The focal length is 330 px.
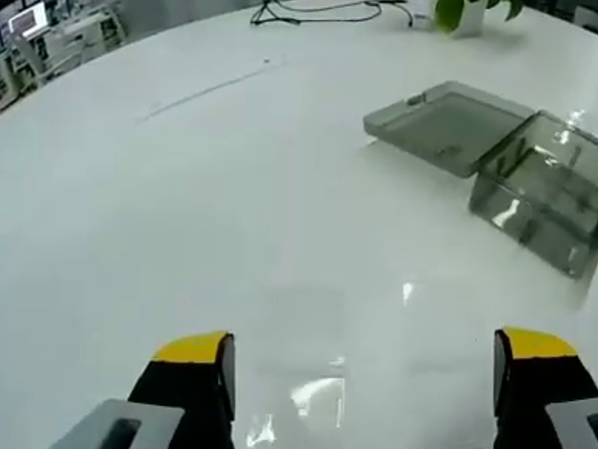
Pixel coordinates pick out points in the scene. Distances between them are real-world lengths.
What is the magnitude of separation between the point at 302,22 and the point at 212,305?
0.73 m

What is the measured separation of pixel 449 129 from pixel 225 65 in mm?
402

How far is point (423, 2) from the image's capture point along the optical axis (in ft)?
2.96

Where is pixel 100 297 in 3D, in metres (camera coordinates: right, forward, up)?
(-0.155, 0.212, -0.059)

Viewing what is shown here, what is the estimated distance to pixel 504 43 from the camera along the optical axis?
22.43 inches

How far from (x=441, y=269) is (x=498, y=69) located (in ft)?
1.51

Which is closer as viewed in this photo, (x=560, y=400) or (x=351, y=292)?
(x=560, y=400)

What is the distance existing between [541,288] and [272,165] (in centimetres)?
24.8

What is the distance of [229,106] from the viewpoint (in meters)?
0.39

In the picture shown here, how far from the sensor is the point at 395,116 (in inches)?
11.49

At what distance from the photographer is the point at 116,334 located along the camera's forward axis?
0.629 ft

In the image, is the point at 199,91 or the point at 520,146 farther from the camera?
the point at 199,91

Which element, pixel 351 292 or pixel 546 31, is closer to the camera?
pixel 351 292

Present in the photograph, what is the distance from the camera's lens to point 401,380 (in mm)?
159

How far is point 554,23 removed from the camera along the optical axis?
905 millimetres

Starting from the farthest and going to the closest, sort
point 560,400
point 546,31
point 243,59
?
1. point 546,31
2. point 243,59
3. point 560,400

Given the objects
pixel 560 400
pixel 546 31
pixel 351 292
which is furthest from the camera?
pixel 546 31

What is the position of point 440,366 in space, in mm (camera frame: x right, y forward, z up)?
(76, 160, -84)

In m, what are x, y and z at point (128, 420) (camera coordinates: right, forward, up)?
(-0.045, 0.063, -0.049)

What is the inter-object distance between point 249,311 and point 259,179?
4.99 inches

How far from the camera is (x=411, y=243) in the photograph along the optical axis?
0.22m

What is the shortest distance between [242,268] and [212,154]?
0.481 feet

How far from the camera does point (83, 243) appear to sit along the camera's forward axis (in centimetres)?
25.0
